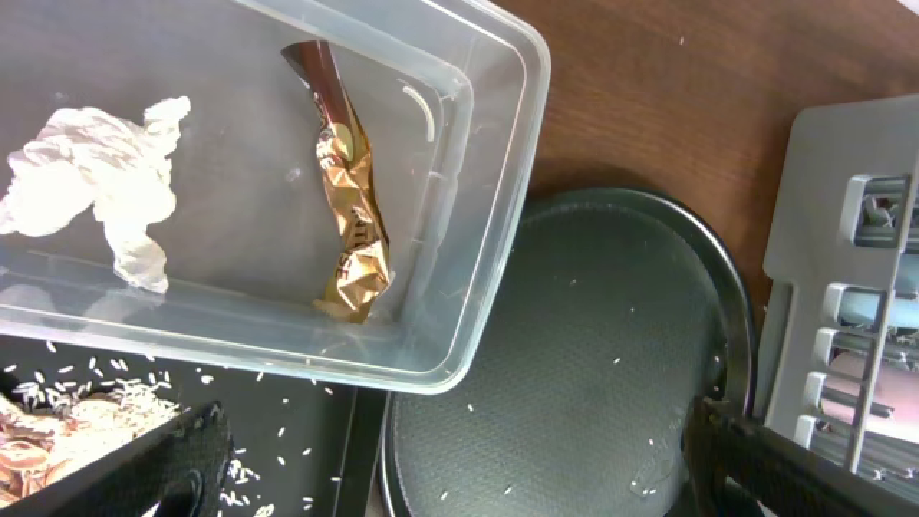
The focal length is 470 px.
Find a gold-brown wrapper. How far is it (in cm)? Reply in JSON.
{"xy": [359, 282], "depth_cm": 27.7}
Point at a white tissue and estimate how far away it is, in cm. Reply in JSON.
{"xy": [94, 160], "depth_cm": 21.0}
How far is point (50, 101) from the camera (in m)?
0.239
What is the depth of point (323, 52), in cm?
24.3
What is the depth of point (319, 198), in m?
0.293
